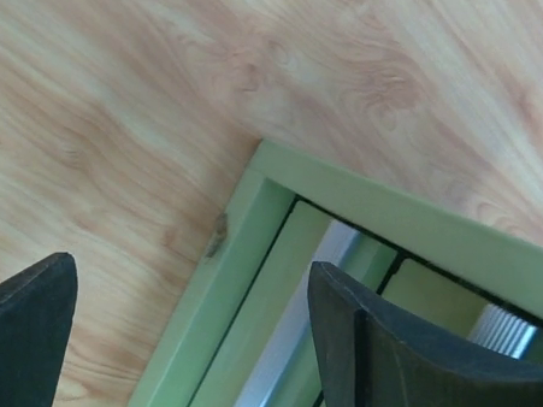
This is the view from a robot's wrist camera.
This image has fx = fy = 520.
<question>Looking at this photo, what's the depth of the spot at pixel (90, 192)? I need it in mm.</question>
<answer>197 millimeters</answer>
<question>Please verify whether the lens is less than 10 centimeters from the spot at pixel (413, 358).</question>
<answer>yep</answer>
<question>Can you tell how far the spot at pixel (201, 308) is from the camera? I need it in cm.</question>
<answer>22.4 centimeters</answer>
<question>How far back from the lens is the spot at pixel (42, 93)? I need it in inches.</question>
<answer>7.0 inches</answer>
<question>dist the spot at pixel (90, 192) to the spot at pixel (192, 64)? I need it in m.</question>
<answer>0.065 meters</answer>
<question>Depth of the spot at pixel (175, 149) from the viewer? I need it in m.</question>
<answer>0.212 meters</answer>
